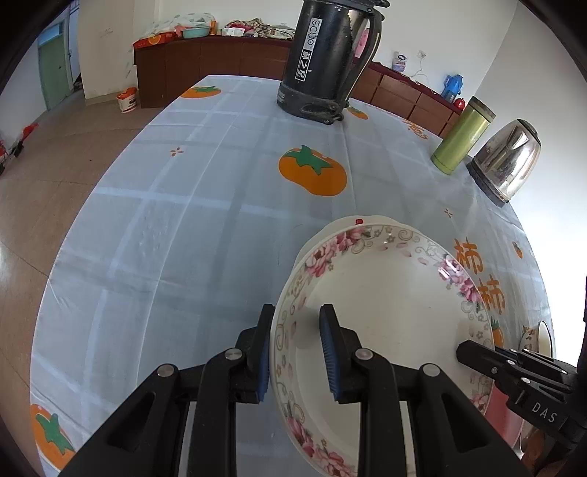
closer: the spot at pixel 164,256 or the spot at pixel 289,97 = the spot at pixel 164,256
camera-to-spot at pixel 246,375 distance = 71 millimeters
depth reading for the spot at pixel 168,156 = 240 millimeters
